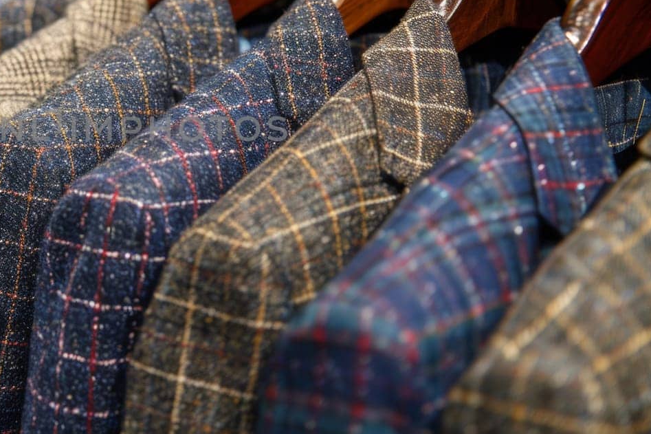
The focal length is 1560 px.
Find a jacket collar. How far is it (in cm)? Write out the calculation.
Position in the image: (559, 127)
Opposite edges: (544, 26), (577, 222)
Span in the image = sqrt((577 - 544)^2 + (222 - 26)^2) = 199 px
Physical span ≈ 11.0 cm
Depth = focal length * physical span / span in the image = 1560 * 11.0 / 199 = 86.2 cm
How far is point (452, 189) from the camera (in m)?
0.83
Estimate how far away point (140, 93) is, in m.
1.03
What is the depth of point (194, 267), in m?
0.86
